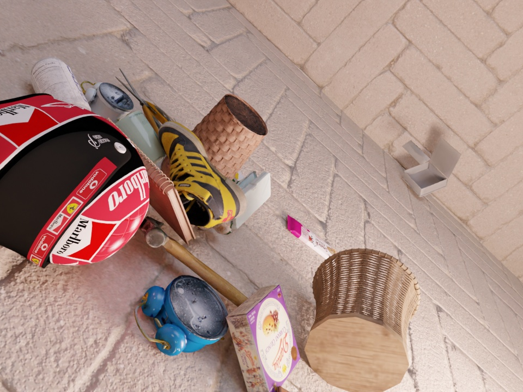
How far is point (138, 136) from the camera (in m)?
0.981
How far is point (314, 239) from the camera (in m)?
1.340
